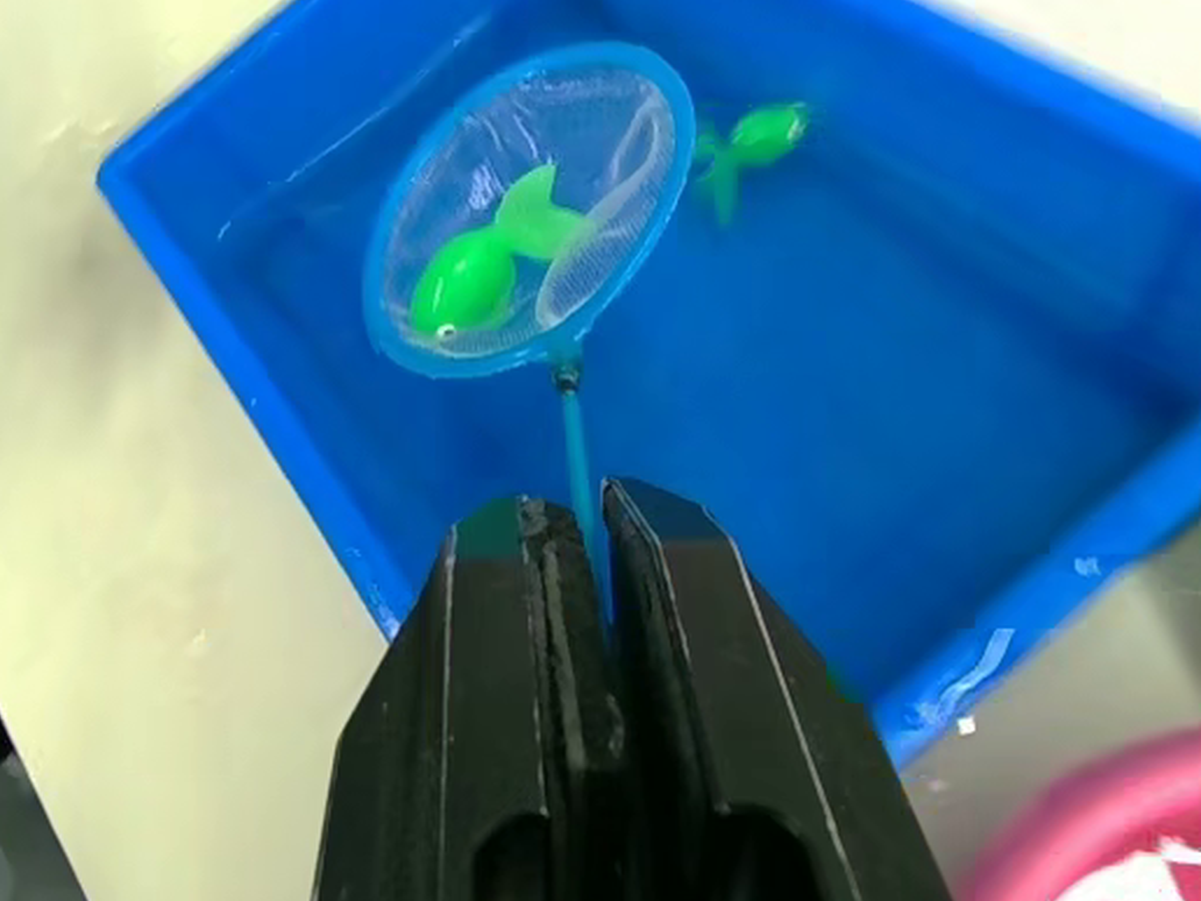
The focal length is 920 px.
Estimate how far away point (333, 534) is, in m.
0.205
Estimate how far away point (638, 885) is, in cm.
6.5
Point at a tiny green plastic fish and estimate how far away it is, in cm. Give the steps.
Position in the image: (462, 282)
Endpoints: (422, 333), (552, 203)
Size in the image = √((552 − 422)² + (333 − 203)²) = 184 px
True size ≈ 3.8 cm
Distance = focal length × true size / size in the image = 920 × 3.8 / 184 = 19.0 cm
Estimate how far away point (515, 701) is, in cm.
6.1
